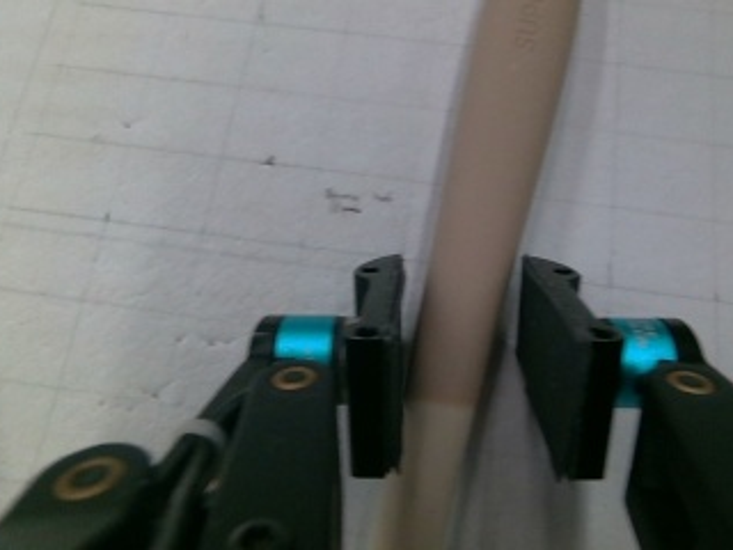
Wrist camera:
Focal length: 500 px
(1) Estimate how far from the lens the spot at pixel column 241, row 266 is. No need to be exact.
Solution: 12 cm.
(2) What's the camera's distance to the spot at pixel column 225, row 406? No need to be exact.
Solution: 7 cm.
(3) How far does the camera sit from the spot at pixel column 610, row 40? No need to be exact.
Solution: 12 cm.
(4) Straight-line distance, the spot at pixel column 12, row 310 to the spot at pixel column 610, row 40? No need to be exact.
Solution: 16 cm.
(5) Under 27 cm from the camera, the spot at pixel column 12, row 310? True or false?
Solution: True.
